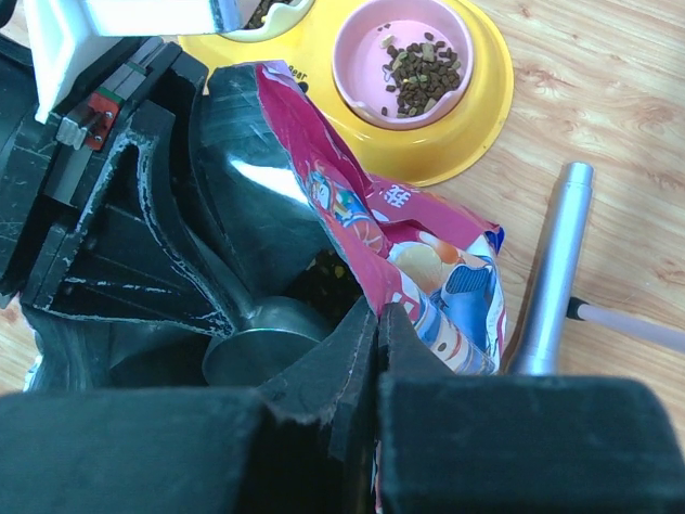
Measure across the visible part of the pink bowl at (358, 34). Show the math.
Real size ≈ 12.8 cm
Edges: (333, 61), (473, 61)
Apparent size = 473 - 333 = 140 px
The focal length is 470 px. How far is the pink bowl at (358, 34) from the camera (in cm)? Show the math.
Depth = focal length · real size / apparent size = 470 · 12.8 / 140 = 43.0 cm
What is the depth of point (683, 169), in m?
0.44
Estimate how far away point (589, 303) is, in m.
0.44
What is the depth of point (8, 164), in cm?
14.0
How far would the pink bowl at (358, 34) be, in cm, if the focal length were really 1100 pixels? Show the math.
Depth = focal length · real size / apparent size = 1100 · 12.8 / 140 = 100.6 cm
